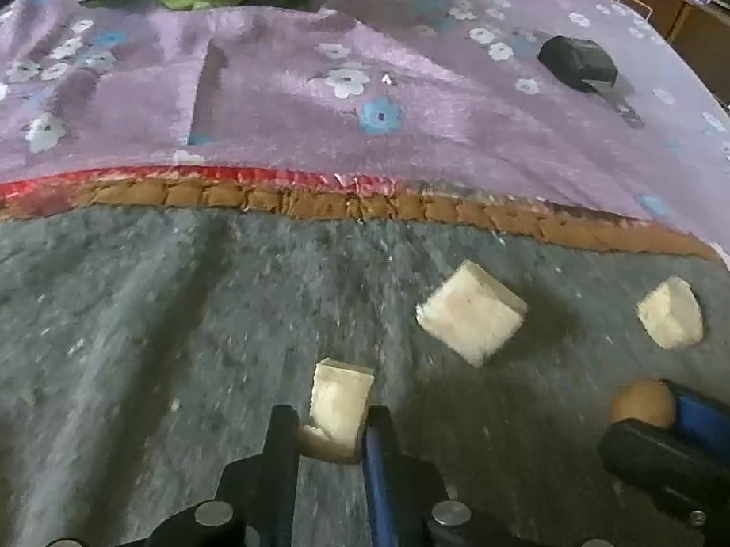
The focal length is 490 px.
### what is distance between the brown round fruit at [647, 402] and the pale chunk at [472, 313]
about 61 millimeters

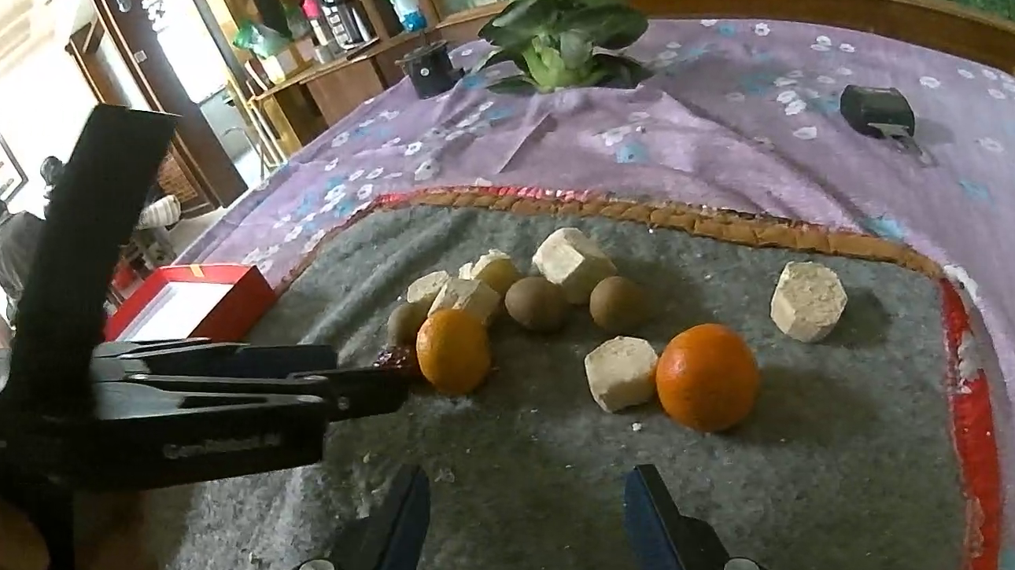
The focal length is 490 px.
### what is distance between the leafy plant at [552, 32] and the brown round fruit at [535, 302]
about 302 millimeters

